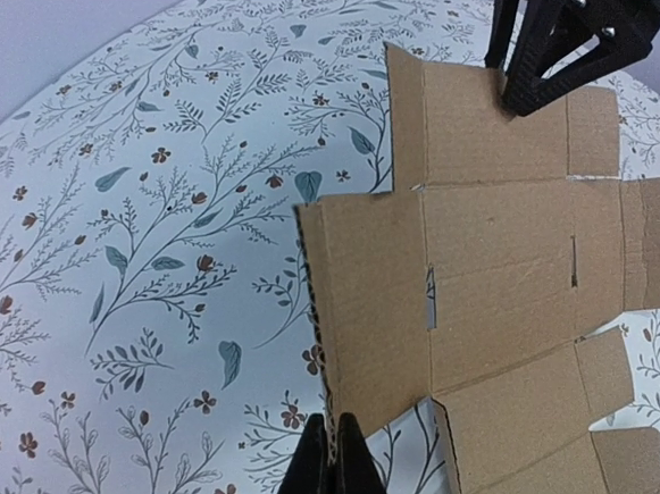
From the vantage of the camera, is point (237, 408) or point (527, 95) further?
point (237, 408)

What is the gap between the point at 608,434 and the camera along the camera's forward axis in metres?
0.182

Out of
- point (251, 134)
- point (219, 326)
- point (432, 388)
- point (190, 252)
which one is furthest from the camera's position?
point (251, 134)

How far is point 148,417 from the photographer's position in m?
0.191

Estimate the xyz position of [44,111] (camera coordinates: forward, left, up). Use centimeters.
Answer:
(31.8, 30.5, 14.1)

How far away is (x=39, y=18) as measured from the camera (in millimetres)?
289

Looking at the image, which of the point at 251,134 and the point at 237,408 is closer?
the point at 237,408

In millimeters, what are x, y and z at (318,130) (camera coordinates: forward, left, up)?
(301, 9, 94)

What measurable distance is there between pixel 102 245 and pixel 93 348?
7.5 centimetres

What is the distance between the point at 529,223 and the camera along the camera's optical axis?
6.90 inches

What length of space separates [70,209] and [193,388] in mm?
177

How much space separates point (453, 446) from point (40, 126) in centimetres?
44.2

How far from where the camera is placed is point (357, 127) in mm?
303

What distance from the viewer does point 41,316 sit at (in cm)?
21.5

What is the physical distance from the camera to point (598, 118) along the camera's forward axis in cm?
17.2

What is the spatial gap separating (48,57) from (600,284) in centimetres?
56.3

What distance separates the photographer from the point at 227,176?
275 millimetres

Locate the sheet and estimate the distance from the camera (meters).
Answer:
(506,273), 0.174 meters
